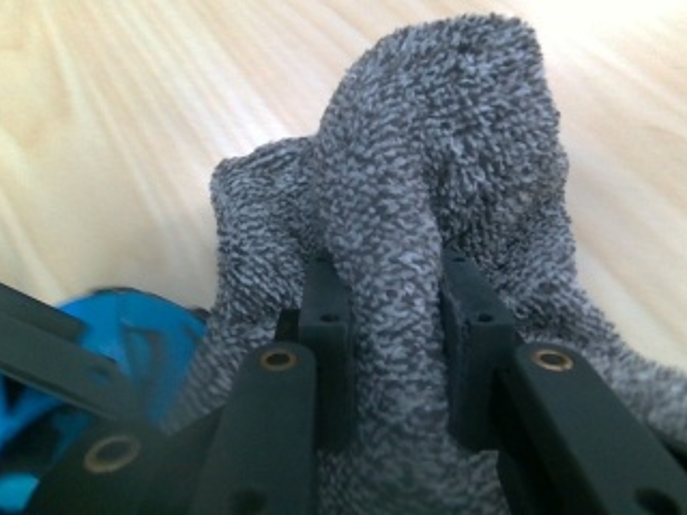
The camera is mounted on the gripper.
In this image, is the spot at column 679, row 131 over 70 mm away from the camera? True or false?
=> true
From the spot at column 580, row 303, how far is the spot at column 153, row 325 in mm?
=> 99
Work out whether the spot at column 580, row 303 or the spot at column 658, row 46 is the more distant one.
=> spot at column 658, row 46
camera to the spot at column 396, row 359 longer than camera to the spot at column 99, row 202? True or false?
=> false
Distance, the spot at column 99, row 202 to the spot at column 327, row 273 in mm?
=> 112
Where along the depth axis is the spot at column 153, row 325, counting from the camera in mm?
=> 119
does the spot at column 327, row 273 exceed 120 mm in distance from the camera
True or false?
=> false
